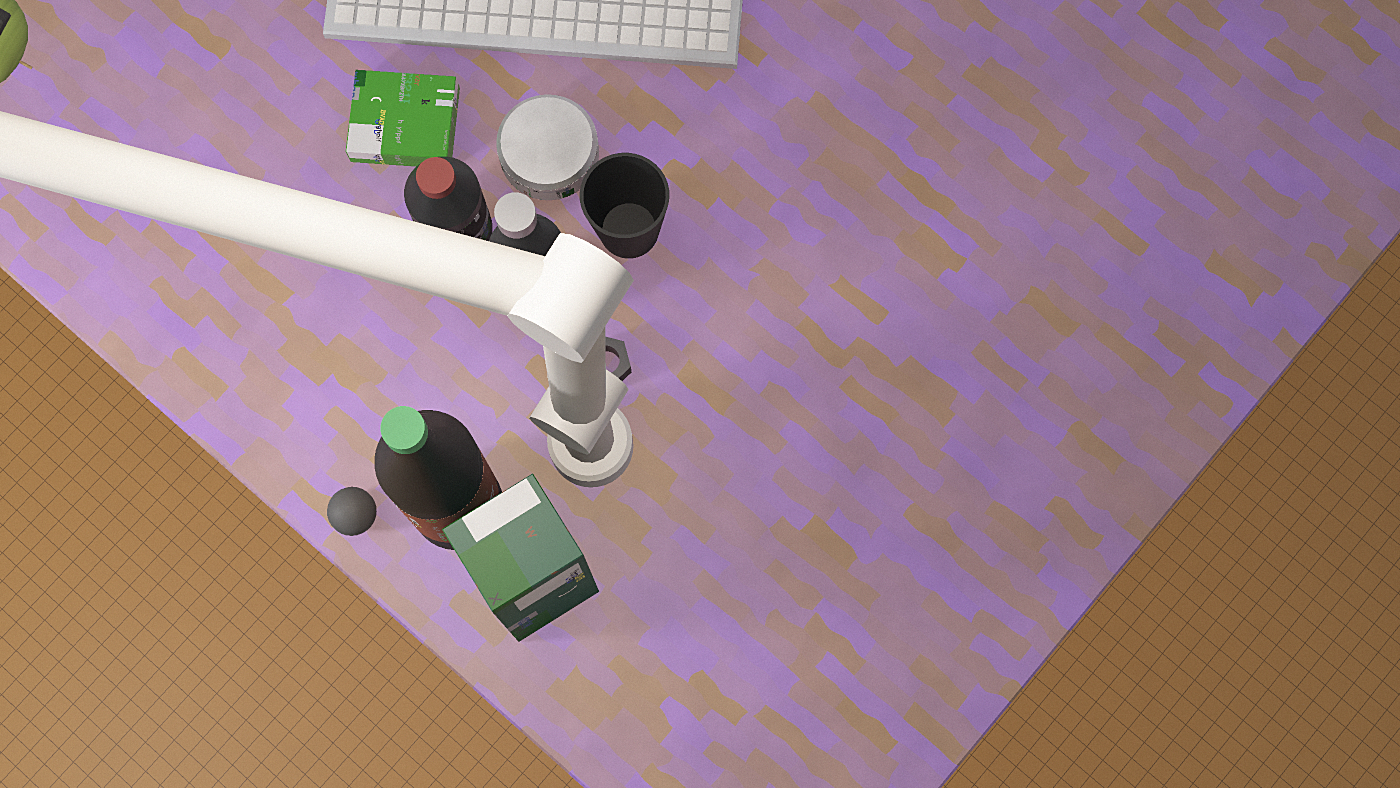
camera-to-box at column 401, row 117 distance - 172 centimeters
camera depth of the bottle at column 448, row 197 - 161 centimeters
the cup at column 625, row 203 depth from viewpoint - 172 centimeters
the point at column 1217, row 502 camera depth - 232 centimeters
